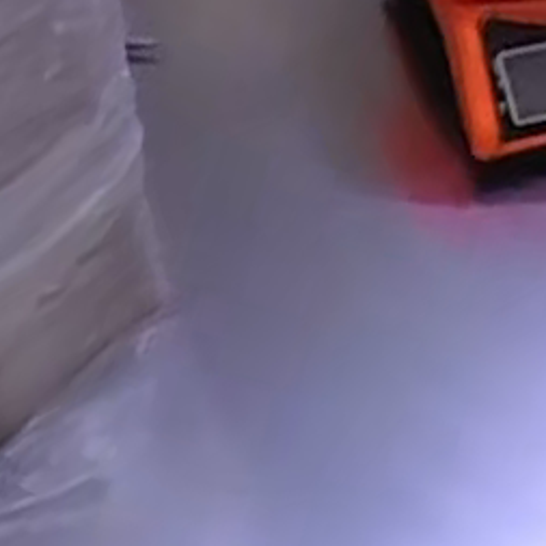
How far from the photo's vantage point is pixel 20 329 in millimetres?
882

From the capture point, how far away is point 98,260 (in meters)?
0.92

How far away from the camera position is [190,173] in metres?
1.47

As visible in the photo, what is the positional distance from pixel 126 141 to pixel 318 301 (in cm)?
85.0

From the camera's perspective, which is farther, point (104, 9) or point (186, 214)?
point (186, 214)

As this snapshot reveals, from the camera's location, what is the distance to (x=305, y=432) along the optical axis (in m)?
1.90

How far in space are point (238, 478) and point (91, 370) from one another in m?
0.98

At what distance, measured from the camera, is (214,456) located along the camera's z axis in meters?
1.86

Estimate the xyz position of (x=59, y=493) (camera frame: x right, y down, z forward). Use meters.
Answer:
(-0.133, 0.137, 0.857)

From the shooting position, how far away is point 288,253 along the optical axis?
1.64m

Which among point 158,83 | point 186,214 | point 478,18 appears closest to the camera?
point 478,18

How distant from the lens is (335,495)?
198.1 centimetres

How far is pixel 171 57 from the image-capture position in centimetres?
129.0

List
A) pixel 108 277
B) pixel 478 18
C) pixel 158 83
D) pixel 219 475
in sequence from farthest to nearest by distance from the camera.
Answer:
1. pixel 219 475
2. pixel 158 83
3. pixel 478 18
4. pixel 108 277

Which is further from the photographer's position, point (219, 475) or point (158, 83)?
point (219, 475)

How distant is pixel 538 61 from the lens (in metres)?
1.06

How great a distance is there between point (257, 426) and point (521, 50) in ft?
2.96

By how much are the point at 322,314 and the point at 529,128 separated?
75.4 centimetres

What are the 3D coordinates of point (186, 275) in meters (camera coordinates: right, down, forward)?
(-0.100, 0.004, 1.628)

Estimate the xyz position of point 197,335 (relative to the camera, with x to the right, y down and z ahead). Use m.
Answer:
(-0.092, 0.078, 1.703)

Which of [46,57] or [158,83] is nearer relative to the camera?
[46,57]

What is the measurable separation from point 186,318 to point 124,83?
0.84 meters

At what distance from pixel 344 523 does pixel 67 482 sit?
1211 mm
